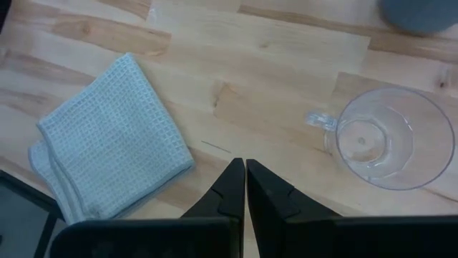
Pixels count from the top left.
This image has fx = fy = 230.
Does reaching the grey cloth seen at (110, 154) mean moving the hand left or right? Left
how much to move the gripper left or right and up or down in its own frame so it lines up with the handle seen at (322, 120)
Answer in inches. Right: 3.6 inches / down: 1.0 inches
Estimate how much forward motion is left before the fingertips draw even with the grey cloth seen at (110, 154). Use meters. Approximately 0.173 meters
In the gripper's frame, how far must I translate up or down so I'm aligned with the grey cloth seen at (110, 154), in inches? Down: 3.2 inches
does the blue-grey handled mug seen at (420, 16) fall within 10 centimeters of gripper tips No
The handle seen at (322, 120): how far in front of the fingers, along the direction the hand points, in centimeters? Approximately 14.1 centimeters
